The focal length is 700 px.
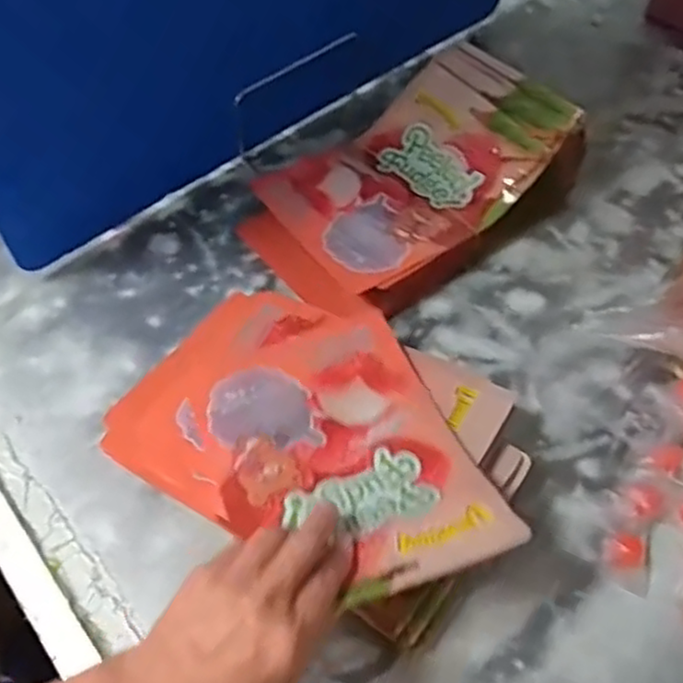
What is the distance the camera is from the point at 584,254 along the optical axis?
2.022 ft

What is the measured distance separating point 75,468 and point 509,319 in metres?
0.357

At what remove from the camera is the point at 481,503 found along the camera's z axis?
0.415 meters

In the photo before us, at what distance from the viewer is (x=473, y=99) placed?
62.6 cm

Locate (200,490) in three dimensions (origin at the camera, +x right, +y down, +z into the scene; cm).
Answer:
(-9.6, 10.1, 46.7)

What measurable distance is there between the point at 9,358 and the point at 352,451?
0.979 ft

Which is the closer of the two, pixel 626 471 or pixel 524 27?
pixel 626 471

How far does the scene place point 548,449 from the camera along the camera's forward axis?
510 millimetres

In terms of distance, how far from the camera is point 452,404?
0.487 metres

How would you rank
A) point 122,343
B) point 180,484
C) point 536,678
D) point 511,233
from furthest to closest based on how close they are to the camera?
point 511,233 > point 122,343 > point 180,484 > point 536,678

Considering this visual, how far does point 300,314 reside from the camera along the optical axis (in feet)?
1.825

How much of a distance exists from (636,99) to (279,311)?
0.459 metres

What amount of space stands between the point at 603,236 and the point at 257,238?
0.305m

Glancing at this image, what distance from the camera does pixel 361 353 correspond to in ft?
1.679

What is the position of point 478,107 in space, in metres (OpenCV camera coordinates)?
(0.119, -0.204, 0.622)

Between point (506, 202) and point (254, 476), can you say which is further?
point (506, 202)

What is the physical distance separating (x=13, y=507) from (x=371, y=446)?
0.256 m

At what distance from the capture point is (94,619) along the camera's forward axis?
43.6 cm

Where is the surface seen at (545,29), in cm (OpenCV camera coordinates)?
(23.2, -35.5, 82.0)

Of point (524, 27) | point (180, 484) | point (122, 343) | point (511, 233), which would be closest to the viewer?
point (180, 484)

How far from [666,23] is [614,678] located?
70.1 cm

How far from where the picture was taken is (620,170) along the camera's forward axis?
67.8cm

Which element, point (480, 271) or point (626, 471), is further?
point (480, 271)
